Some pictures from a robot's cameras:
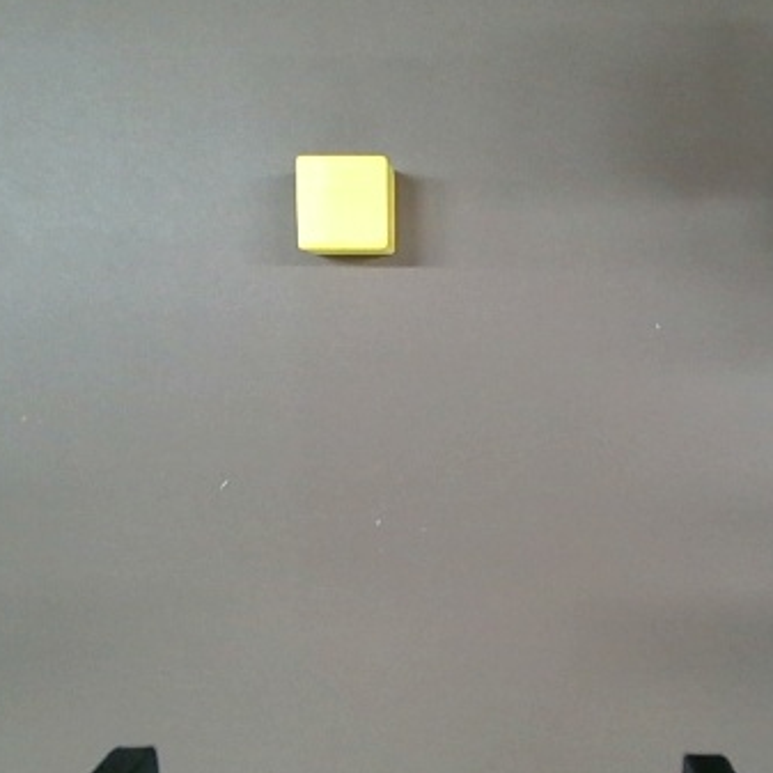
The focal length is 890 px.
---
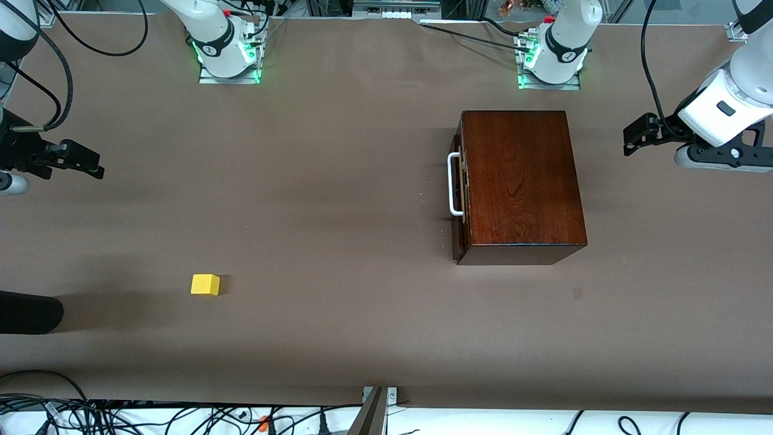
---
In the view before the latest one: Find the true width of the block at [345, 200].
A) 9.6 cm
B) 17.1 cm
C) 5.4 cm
C
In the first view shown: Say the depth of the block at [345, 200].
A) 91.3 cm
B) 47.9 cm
B
